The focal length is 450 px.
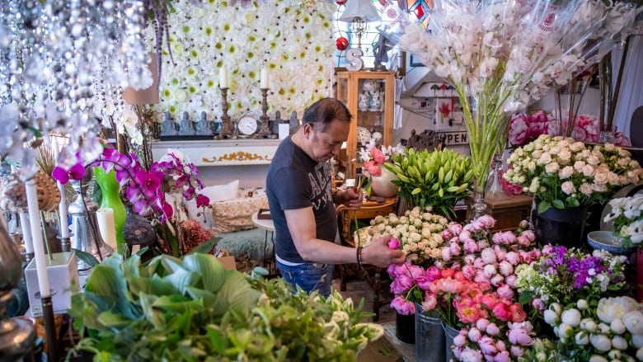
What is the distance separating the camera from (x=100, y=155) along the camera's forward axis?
1.26m

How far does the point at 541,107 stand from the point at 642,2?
12.5ft

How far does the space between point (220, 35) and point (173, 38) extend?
1.41ft

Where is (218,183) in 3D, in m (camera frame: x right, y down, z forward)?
(-1.04, 0.02, 4.56)

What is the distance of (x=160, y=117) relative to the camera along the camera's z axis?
4316 mm

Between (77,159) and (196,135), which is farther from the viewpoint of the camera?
(196,135)

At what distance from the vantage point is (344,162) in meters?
4.36

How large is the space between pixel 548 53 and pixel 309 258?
1102mm

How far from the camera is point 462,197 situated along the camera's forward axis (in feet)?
6.42

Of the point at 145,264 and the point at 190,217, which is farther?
the point at 190,217

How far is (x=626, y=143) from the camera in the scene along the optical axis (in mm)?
2029

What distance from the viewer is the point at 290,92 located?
15.2ft

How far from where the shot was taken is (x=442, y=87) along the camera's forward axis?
501 cm

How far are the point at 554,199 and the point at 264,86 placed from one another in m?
3.12

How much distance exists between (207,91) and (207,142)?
534mm

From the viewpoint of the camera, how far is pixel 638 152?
1620 millimetres

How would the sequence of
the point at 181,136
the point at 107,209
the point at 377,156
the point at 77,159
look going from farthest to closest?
the point at 181,136 → the point at 377,156 → the point at 107,209 → the point at 77,159

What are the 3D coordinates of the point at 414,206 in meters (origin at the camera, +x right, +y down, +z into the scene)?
(0.42, 0.12, 2.06)

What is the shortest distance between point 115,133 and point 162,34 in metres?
0.87

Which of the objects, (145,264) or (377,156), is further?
(377,156)

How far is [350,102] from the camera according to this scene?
4.28 meters

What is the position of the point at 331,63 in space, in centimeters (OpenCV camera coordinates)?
(11, -120, 468)

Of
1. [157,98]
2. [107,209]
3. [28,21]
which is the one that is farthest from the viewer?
[157,98]
